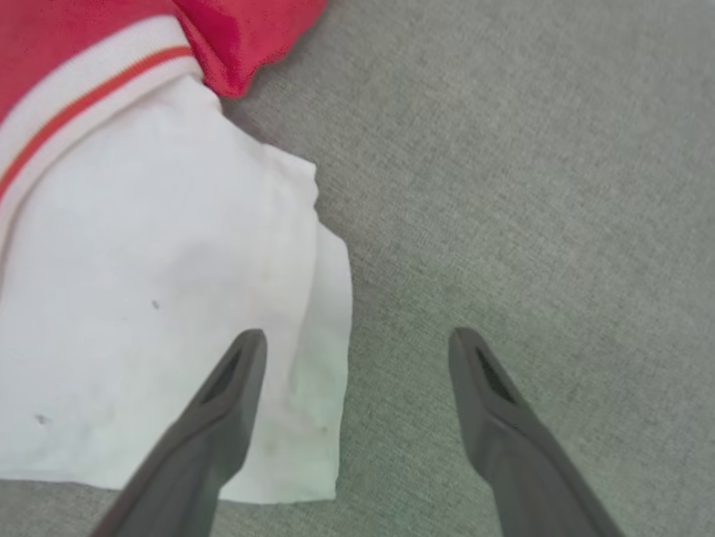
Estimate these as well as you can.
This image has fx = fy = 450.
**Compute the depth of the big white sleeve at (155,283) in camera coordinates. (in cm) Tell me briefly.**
13.2cm from the camera.

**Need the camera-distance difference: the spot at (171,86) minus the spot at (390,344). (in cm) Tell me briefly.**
Approximately -2.6cm.

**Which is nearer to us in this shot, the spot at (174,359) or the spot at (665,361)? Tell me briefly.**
The spot at (174,359), I think.

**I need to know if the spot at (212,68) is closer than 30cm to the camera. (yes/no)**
Yes.

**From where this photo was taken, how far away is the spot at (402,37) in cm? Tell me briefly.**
16.9cm.

